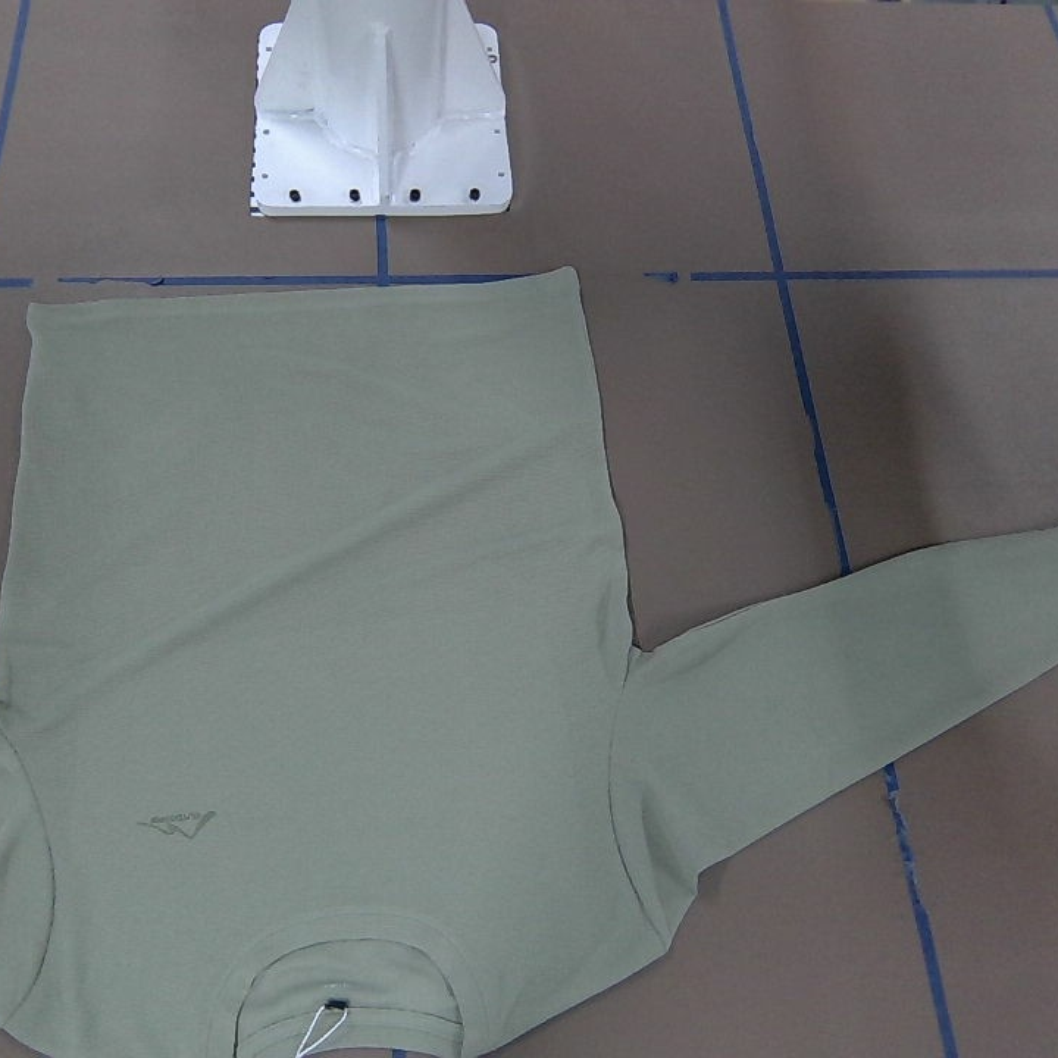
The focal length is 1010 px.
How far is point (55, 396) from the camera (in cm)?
91.9
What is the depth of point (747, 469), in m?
0.928
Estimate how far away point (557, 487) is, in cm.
90.7
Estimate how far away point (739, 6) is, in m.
1.186
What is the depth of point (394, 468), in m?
0.905
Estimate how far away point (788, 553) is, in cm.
88.9
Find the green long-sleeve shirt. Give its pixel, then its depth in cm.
(318, 695), 81.8 cm
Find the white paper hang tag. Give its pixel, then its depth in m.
(344, 1004), 0.723 m
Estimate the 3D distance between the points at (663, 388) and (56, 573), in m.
0.569
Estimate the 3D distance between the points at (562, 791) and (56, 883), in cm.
38.2
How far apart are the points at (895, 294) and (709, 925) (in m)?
0.645
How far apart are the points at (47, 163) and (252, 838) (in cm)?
71.8
